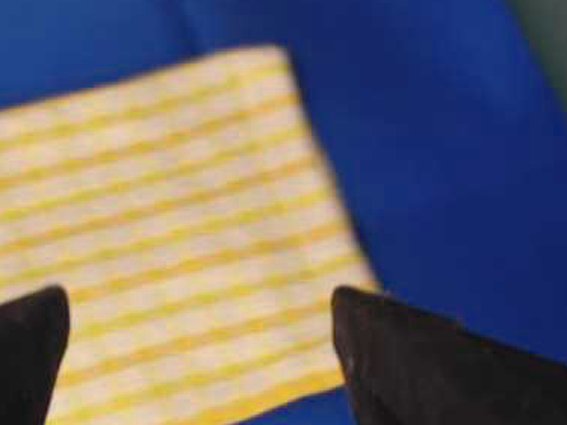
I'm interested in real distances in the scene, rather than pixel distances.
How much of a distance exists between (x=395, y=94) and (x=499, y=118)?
42mm

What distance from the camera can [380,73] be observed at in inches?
15.83

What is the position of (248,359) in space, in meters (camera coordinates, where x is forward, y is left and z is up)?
(0.337, 0.012, -0.051)

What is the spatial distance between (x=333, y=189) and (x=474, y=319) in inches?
2.77

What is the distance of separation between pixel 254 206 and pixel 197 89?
54mm

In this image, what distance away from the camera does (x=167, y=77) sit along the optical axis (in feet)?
1.259

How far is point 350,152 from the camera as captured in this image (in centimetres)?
38.3

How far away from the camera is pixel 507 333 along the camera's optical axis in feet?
1.176

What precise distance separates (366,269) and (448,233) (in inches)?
1.43

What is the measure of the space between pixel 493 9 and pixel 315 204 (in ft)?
0.411

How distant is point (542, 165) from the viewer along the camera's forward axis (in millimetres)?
393

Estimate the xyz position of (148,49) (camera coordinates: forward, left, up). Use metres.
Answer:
(0.392, 0.053, 0.065)

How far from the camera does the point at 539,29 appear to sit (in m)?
0.412

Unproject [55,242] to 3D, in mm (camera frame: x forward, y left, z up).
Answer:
(346, 81, -11)

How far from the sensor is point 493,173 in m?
0.388

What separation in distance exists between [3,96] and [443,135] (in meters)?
0.171

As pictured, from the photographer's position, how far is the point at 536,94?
0.408 m

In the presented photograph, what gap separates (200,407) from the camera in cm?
32.8
